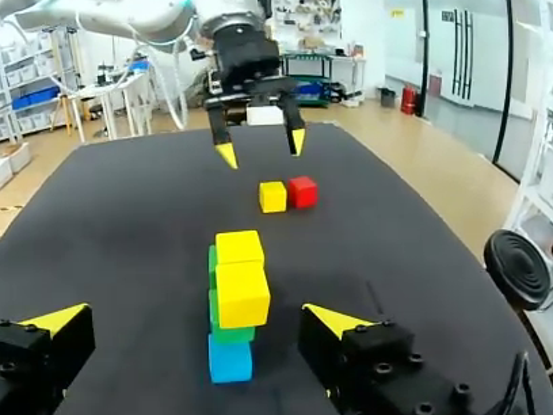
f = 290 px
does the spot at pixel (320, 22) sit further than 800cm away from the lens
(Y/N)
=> N
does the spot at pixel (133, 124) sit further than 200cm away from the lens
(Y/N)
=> Y
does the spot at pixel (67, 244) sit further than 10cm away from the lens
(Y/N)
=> Y
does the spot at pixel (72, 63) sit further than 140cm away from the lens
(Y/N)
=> Y
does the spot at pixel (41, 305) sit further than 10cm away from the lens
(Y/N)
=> Y
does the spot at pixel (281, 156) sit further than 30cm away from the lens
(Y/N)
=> Y
